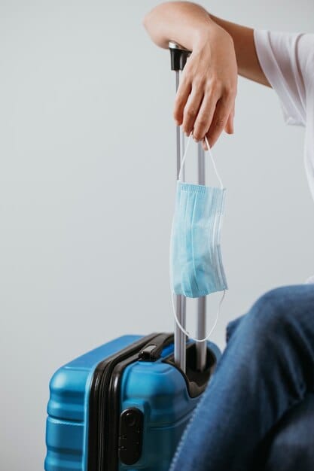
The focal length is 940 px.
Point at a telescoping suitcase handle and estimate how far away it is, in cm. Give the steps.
Position in the image: (180, 299)
Endpoints: (180, 46), (198, 369)
Span in the image = √((198 − 180)² + (369 − 46)²) = 324 px
Physical span ≈ 51.6 cm
Distance from the camera = focal length × physical span ÷ span in the image = 940 × 51.6 ÷ 324 = 149.7 cm
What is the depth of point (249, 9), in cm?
194.0
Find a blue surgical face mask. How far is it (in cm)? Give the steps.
Position in the image: (197, 238)
Endpoints: (190, 138), (196, 297)
Span in the image = √((196 − 190)² + (297 − 138)²) = 159 px
Physical span ≈ 23.7 cm
Distance from the camera = focal length × physical span ÷ span in the image = 940 × 23.7 ÷ 159 = 140.1 cm
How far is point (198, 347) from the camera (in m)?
1.627
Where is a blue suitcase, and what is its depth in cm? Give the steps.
Position in the image: (123, 405)
Endpoints: (46, 457), (217, 348)
Span in the image = √((217 − 46)² + (457 − 348)²) = 203 px
Physical span ≈ 30.1 cm
Distance from the camera = focal length × physical span ÷ span in the image = 940 × 30.1 ÷ 203 = 139.4 cm
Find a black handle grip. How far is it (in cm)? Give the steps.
Position in the image: (155, 347)
Endpoints: (138, 359), (172, 333)
Span in the image = √((172 − 138)² + (359 − 333)²) = 43 px
Physical span ≈ 6.8 cm
Distance from the camera = focal length × physical span ÷ span in the image = 940 × 6.8 ÷ 43 = 148.7 cm
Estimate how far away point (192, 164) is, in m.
1.968
